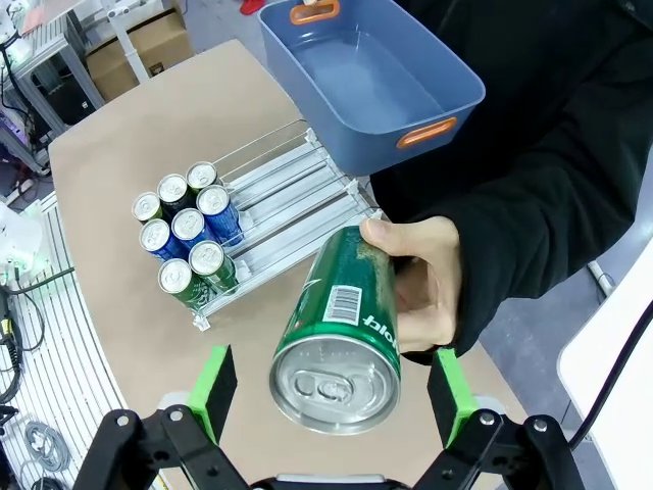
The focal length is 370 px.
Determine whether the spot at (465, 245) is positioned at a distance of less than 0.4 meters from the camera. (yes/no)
Yes.
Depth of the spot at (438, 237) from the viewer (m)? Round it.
About 0.26 meters.
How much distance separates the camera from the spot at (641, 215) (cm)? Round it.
About 169 centimeters.
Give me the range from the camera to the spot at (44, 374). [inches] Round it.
About 27 inches.
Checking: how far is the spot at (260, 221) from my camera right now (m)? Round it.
About 0.67 meters.
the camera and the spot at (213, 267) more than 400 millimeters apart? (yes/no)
Yes.
